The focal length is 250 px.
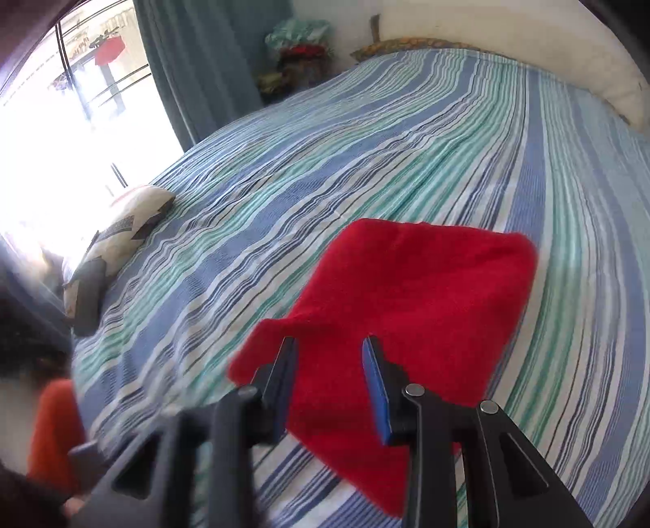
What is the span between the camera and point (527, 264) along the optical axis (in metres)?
0.182

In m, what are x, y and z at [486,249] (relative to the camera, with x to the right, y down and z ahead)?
(0.153, -0.030, 0.207)

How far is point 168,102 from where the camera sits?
3.595 feet

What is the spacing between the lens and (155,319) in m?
0.274

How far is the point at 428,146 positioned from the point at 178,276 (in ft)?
1.553

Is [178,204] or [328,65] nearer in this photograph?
[178,204]

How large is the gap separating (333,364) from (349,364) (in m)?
0.012

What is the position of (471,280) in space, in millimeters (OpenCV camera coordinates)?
(127, 0, 197)

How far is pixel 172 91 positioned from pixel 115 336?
1.662 metres

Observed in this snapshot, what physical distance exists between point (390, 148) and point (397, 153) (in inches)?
1.18

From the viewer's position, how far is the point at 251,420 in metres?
0.068

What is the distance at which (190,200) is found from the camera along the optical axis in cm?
46.8

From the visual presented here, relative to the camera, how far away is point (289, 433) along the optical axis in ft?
0.559

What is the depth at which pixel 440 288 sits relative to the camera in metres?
0.202

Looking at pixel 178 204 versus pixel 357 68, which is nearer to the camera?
pixel 178 204

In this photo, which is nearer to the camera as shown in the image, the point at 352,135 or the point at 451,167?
the point at 451,167

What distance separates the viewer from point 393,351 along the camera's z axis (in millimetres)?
172
